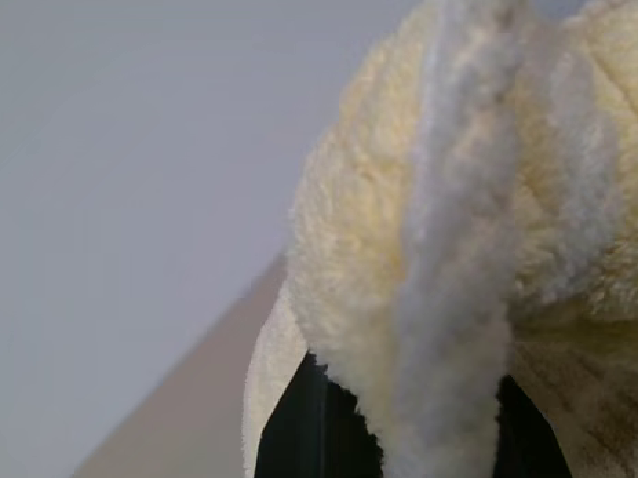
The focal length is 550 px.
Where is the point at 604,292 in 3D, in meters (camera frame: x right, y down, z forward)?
(0.034, 0.006, 0.064)

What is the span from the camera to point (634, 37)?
0.07m

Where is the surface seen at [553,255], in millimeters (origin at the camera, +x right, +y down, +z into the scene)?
(26, 2, 61)

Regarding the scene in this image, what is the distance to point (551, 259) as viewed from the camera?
0.199 feet

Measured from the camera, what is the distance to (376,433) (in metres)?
0.06

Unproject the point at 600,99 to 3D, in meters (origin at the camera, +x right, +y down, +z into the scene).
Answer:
(0.034, -0.017, 0.066)

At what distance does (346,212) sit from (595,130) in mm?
31

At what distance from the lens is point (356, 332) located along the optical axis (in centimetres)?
6.3

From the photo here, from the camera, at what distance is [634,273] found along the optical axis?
6.3 cm

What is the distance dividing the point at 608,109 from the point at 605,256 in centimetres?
1.8

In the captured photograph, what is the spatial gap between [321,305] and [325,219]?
0.01 metres

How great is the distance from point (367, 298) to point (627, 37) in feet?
0.16

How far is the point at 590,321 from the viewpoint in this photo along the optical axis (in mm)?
68

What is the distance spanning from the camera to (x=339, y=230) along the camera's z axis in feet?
0.21

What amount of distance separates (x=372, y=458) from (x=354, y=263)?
0.87 inches

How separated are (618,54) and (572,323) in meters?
0.04

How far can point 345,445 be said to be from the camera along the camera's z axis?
59 mm

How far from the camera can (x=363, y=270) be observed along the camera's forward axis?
6.3 centimetres
